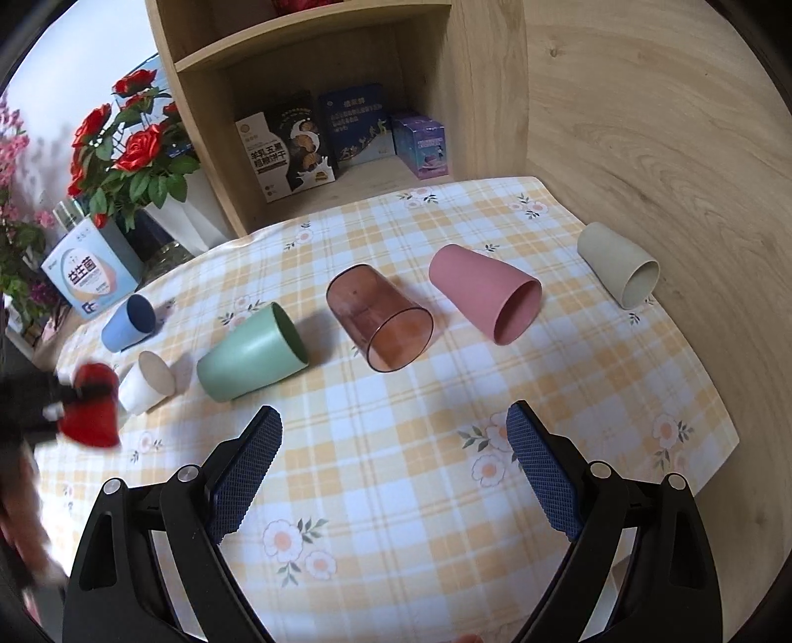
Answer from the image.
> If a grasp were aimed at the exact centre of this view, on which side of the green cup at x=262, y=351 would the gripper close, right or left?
right
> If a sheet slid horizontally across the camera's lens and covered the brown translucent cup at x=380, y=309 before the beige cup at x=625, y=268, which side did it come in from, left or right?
left
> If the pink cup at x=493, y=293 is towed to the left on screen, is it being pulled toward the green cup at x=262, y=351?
yes
